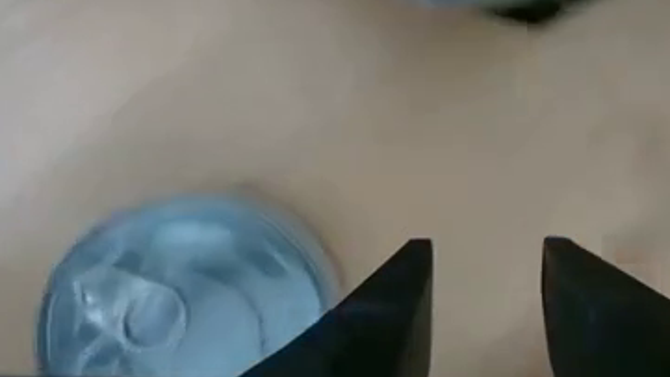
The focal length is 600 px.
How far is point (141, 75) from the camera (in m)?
0.203
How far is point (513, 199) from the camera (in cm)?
21.0
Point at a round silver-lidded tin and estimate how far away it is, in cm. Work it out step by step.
Pixel: (188, 288)
Endpoints: (47, 288), (336, 288)
Size in pixels = 336 - 47 = 289 px
Physical size ~ 8.9 cm
Depth = focal length * physical size / size in pixels = 600 * 8.9 / 289 = 18.5 cm
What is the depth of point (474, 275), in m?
0.212
